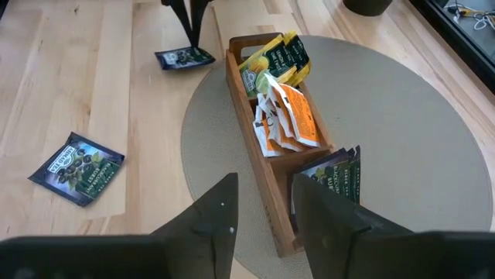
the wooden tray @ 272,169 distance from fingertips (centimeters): 14.5
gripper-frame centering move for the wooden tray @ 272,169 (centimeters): 1.6 right, 6.0 down
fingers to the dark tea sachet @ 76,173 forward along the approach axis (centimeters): 14.2
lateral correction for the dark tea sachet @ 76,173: left
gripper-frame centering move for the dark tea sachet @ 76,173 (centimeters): 19.3 left, 7.2 down
